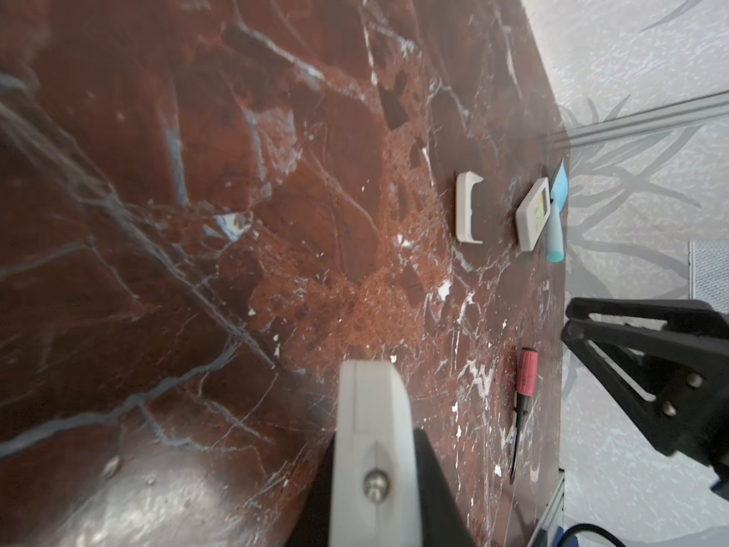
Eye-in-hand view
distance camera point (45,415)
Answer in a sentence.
Point (45,415) has a depth from the camera of 3.4 inches.
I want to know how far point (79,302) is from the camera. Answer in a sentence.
From the viewpoint of this photo, point (79,302) is 3.6 inches away.
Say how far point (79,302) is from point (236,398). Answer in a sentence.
The segment joining point (79,302) and point (236,398) has a length of 2.3 inches.
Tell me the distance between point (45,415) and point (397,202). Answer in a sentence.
The distance from point (45,415) to point (397,202) is 6.8 inches.
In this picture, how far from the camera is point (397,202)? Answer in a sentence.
In this image, the depth of point (397,202) is roughly 7.8 inches.
